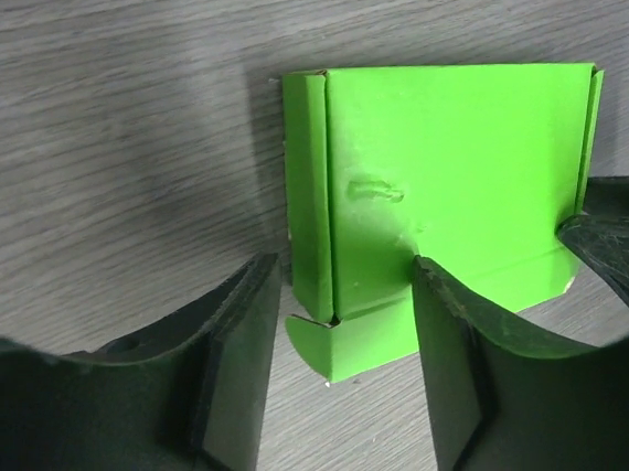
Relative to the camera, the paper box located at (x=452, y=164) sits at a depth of 6 inches.
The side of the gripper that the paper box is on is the right.
